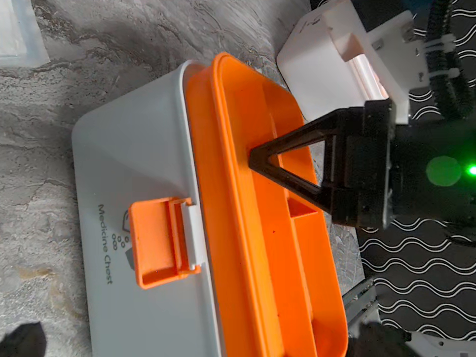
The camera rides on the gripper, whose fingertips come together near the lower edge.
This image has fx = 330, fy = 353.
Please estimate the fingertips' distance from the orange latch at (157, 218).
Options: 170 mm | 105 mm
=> 105 mm
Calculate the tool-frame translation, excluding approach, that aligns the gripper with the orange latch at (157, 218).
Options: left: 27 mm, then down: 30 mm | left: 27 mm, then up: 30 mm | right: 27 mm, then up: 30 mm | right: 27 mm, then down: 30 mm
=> left: 27 mm, then down: 30 mm
